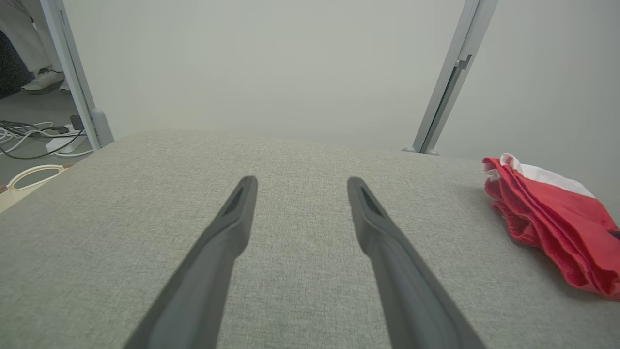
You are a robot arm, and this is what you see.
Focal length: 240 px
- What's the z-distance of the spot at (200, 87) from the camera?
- approximately 67.7 cm
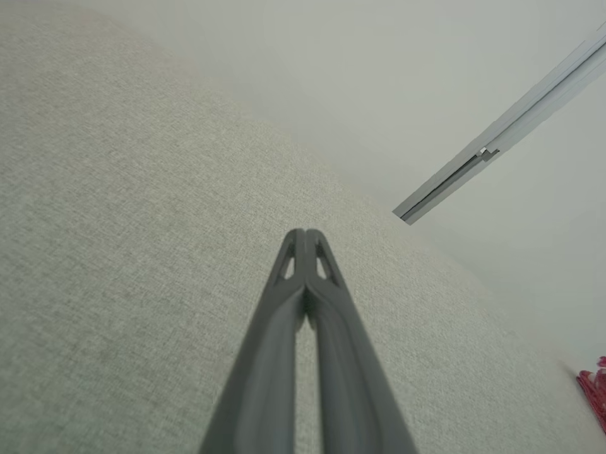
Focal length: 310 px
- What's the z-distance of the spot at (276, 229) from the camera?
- approximately 25.6 cm
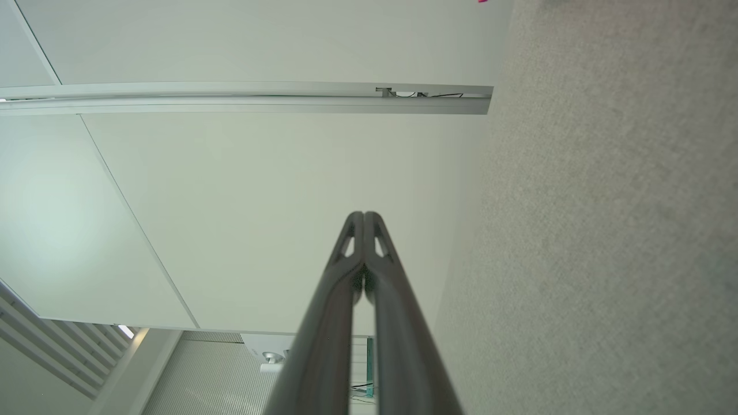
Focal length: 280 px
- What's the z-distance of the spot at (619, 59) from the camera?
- approximately 15.1 cm
